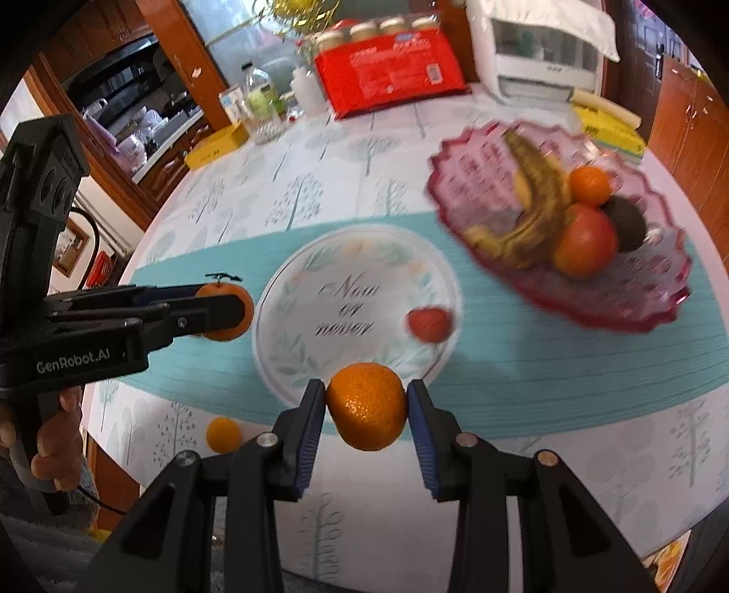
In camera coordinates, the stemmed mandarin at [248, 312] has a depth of 6 inches.
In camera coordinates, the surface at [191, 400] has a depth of 10 inches.
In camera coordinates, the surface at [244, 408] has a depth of 9 inches.
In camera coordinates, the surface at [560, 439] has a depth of 6 inches.
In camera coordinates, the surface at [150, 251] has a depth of 17 inches.
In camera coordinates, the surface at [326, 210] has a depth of 13 inches.
